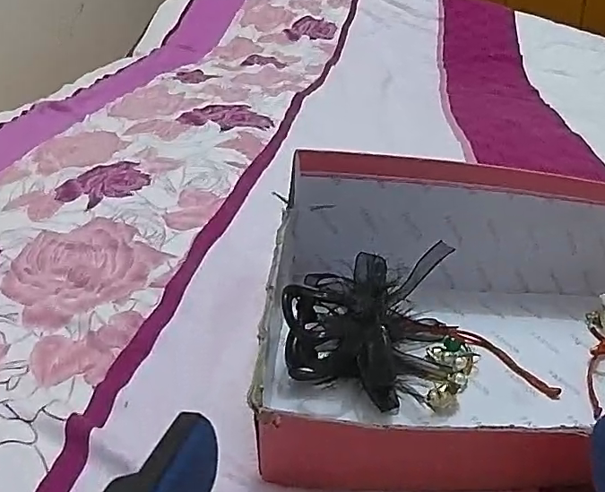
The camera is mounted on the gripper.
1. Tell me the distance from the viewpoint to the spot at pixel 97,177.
Estimated at 469 mm.
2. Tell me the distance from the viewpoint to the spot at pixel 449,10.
Estimated at 1153 mm.
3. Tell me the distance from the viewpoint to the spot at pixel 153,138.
Estimated at 563 mm.
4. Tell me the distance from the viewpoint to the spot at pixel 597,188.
Estimated at 294 mm.
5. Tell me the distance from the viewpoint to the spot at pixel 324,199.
Estimated at 316 mm.
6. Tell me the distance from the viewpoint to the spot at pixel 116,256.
Estimated at 358 mm.
